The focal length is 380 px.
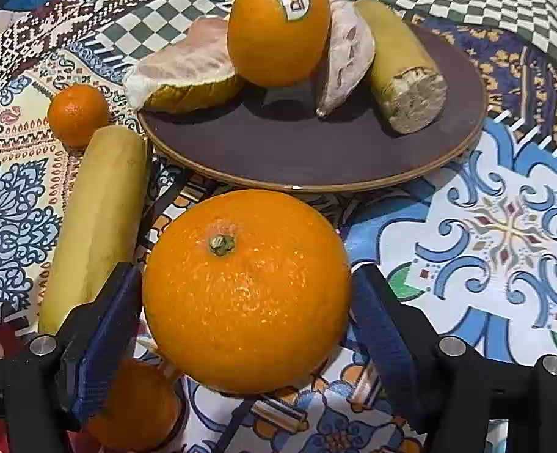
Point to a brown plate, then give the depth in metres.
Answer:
(456,134), 0.154 metres

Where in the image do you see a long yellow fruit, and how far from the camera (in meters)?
(98, 220), 0.138 meters

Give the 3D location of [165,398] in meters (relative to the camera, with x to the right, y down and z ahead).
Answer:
(-0.036, 0.058, 0.114)

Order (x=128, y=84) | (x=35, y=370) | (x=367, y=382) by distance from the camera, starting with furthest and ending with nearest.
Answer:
(x=128, y=84), (x=367, y=382), (x=35, y=370)

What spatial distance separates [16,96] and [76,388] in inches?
8.98

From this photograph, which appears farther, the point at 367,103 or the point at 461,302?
the point at 367,103

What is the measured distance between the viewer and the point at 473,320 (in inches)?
4.92

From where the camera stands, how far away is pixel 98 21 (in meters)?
0.26

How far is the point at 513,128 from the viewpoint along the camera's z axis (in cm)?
16.8

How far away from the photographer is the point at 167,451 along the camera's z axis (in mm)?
114

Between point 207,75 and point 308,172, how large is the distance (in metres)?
0.07

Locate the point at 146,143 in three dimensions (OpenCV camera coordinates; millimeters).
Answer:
(-63, -39, 169)

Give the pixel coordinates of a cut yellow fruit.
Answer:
[404,67]

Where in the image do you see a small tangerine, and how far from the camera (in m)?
(77, 114), 0.179 m

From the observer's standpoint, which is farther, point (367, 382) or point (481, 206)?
point (481, 206)

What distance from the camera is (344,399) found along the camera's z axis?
0.12m

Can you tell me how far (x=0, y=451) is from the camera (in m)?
0.10

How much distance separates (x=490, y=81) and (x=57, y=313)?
0.26 m

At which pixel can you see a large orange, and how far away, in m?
[247,290], 0.094 m

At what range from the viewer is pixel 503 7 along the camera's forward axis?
242mm

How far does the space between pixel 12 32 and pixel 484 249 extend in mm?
429

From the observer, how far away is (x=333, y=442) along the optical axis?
11.1cm
